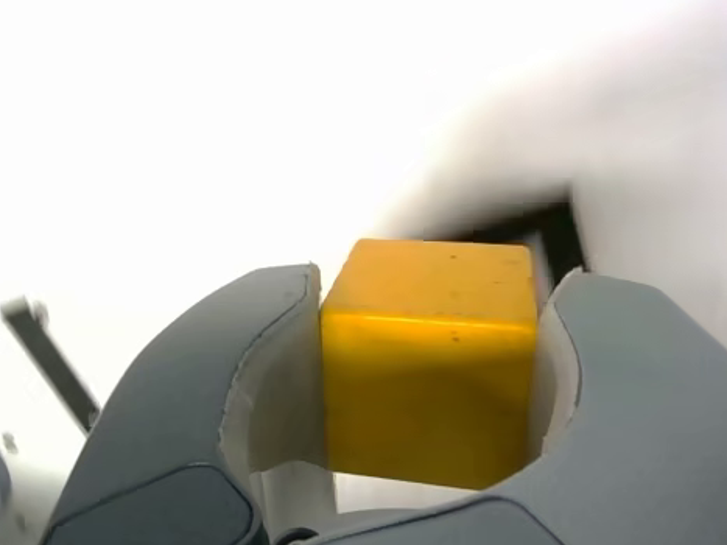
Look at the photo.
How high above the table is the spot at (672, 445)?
20.6 cm

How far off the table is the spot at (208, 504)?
21.4 cm

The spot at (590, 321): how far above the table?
18.1 cm

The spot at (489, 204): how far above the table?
0.0 cm

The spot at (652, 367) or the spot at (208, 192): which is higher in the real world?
The spot at (652, 367)

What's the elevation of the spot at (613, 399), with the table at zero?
19.8 cm

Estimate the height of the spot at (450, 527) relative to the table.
21.8 cm

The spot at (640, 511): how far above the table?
21.5 cm

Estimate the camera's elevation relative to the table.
26.4 cm

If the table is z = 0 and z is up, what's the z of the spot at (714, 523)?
21.6 cm

